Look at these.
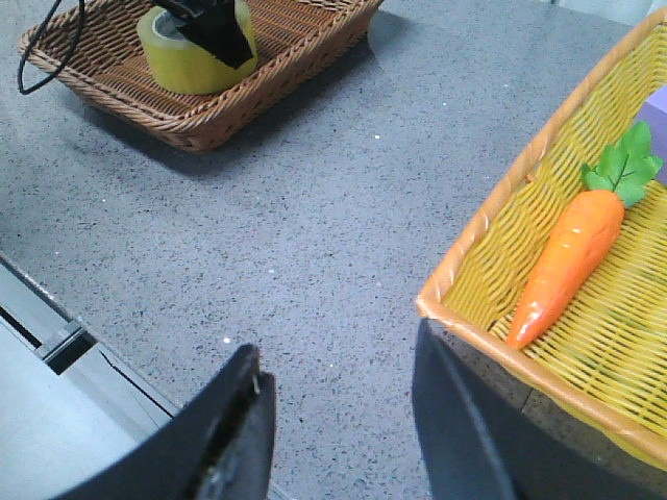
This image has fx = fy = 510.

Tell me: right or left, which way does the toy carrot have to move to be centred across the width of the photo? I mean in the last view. left
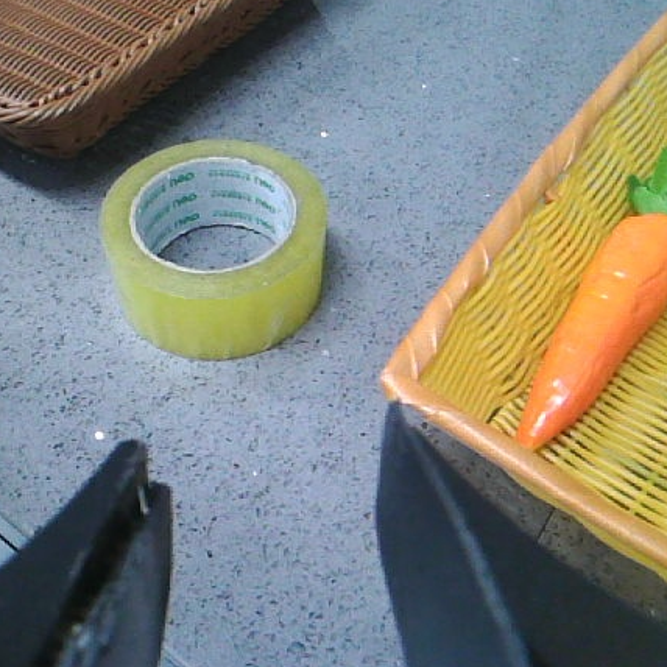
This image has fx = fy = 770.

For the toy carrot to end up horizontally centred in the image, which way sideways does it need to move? left
